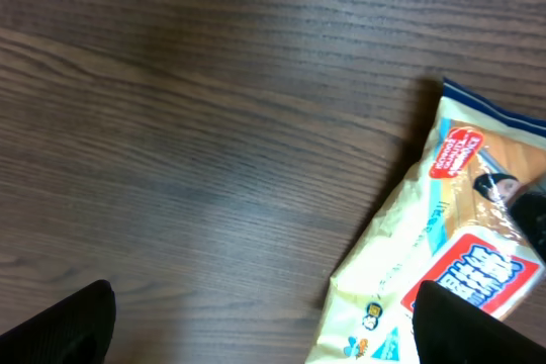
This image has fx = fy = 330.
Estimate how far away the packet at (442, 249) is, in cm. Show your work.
True size ≈ 9.7 cm
Edge pixels: (377, 212), (523, 296)
Size in pixels = sqrt((523 - 377)^2 + (296 - 212)^2) = 168 px
Depth = focal length * true size / size in pixels = 330 * 9.7 / 168 = 19.1 cm
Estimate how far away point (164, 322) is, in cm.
27.6
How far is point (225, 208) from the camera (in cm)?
22.4
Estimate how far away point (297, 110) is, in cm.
19.2
